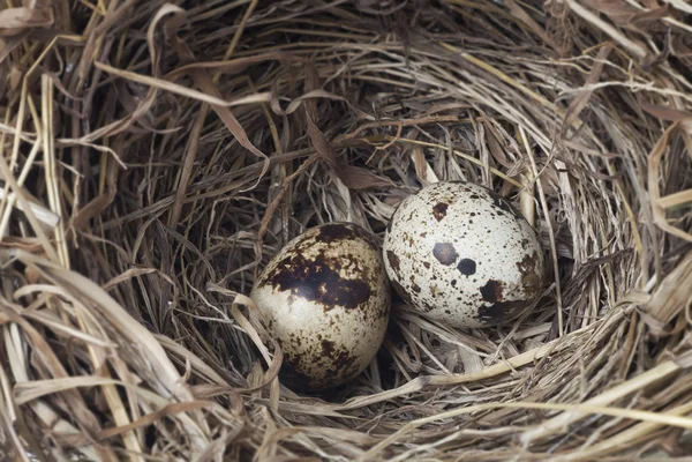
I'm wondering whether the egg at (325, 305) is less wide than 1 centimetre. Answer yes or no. No.
